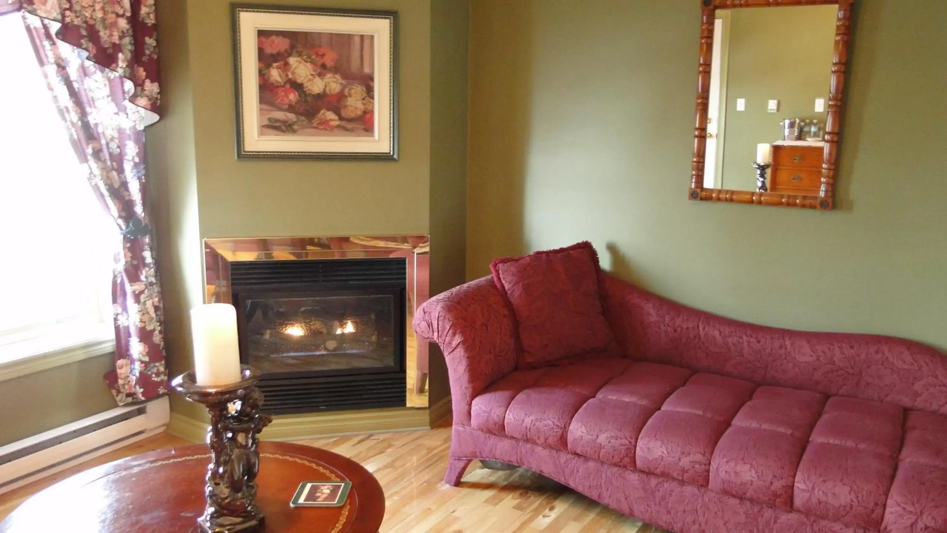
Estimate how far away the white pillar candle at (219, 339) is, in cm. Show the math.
Edges: (212, 303), (219, 386)
Actual span ≈ 16.9 cm
Span in pixels = √((219 − 212)² + (386 − 303)²) = 83 px
Focal length ≈ 730 px
Distance from the camera = focal length × actual span ÷ span in pixels = 730 × 16.9 ÷ 83 = 148.6 cm
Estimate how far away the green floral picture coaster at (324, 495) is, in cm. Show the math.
Edges: (294, 494), (348, 493)
Actual span ≈ 13.0 cm
Span in pixels = √((348 − 294)² + (494 − 493)²) = 54 px
Distance from the camera = focal length × actual span ÷ span in pixels = 730 × 13.0 ÷ 54 = 175.7 cm
